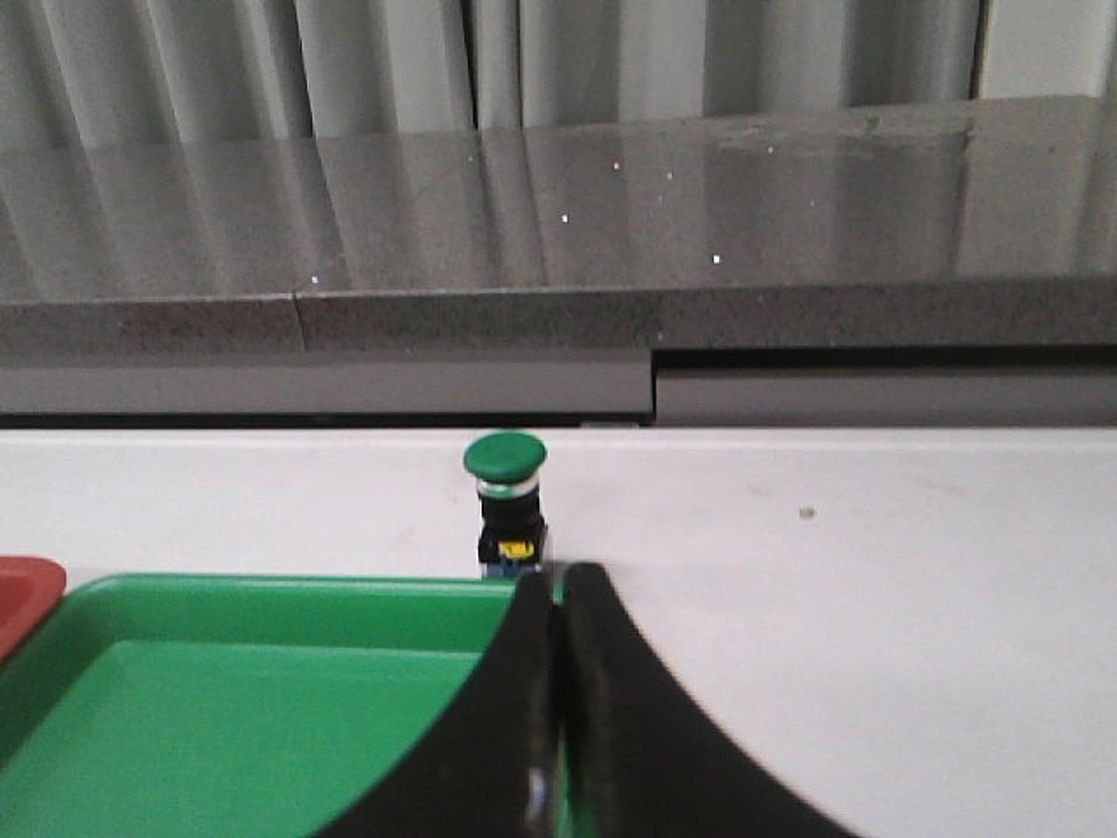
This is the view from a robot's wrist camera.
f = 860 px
> need width of the green button seen at 510,454
[mm]
The real width of the green button seen at 510,454 is roughly 37 mm.
